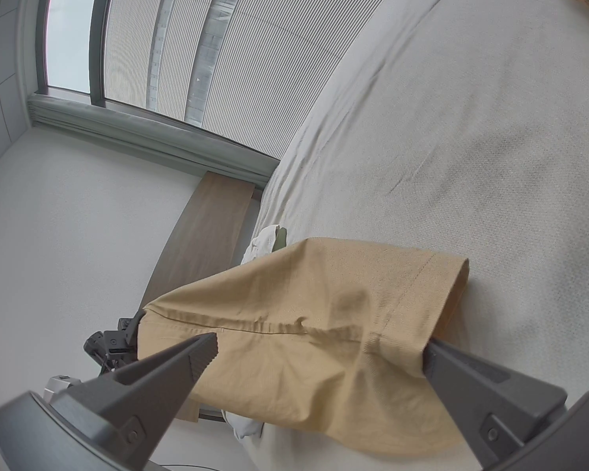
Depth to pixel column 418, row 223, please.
173 mm, roughly.
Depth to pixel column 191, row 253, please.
1110 mm, roughly.
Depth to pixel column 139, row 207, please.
1156 mm, roughly.
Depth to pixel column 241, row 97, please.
1143 mm, roughly.
